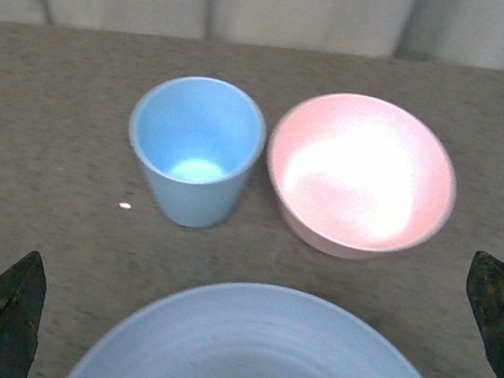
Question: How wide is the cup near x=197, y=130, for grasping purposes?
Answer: 7.6 cm

